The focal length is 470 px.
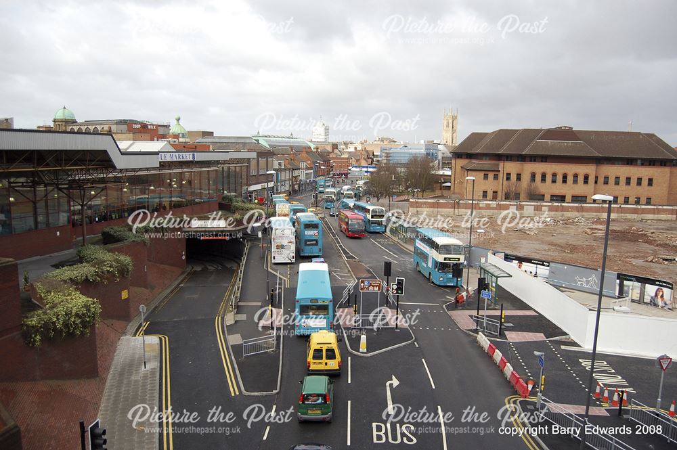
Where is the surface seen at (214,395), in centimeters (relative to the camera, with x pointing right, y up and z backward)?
(-447, -617, -1691)

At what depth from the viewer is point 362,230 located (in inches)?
1980

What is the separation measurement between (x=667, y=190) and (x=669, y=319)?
2799 inches

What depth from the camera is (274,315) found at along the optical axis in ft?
80.9

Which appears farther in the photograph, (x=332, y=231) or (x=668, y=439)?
(x=332, y=231)

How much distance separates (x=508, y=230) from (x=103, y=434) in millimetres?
59418

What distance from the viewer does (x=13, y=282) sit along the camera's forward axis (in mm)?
14367

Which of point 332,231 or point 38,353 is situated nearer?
point 38,353

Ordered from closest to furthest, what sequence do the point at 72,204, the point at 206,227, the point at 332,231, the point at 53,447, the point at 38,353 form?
the point at 53,447 → the point at 38,353 → the point at 72,204 → the point at 206,227 → the point at 332,231

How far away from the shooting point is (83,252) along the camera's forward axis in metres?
23.5

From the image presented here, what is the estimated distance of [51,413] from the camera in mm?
14164

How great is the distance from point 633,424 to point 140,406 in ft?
53.6

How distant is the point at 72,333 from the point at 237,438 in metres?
7.39

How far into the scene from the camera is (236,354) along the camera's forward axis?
67.0 feet

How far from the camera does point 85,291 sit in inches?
832

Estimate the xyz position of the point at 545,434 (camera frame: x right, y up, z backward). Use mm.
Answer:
(6469, -6543, -14617)

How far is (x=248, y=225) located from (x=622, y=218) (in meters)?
59.8

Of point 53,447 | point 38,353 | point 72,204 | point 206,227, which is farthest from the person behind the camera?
point 206,227

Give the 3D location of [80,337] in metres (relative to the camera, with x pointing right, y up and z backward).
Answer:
(-9.40, -4.09, -17.02)

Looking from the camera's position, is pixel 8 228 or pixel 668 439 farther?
pixel 8 228

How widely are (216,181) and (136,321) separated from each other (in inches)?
1138

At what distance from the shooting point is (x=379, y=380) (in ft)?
59.3

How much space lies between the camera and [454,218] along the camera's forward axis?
228ft
